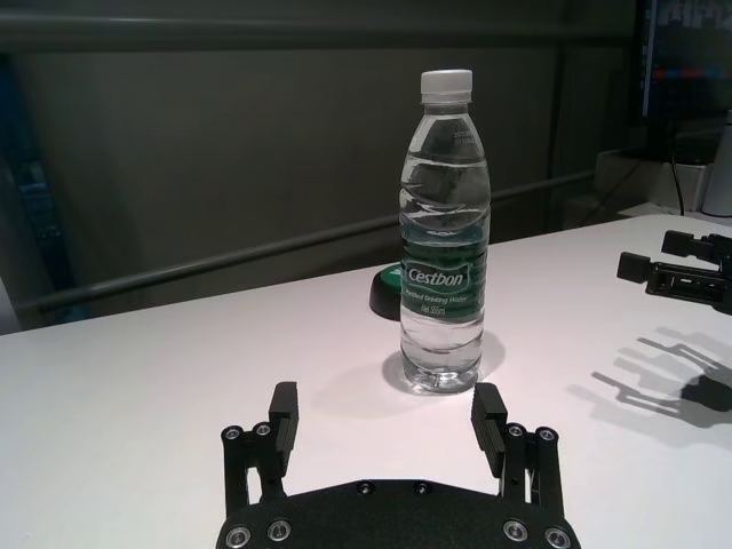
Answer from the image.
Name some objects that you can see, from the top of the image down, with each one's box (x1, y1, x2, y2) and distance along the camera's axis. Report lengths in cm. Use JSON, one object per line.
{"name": "black computer monitor", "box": [630, 0, 732, 125], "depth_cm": 96.6}
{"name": "clear plastic water bottle", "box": [400, 70, 491, 392], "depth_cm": 30.3}
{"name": "grey cylinder", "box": [702, 111, 732, 216], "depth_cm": 100.2}
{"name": "white box", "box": [595, 151, 714, 212], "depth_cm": 114.9}

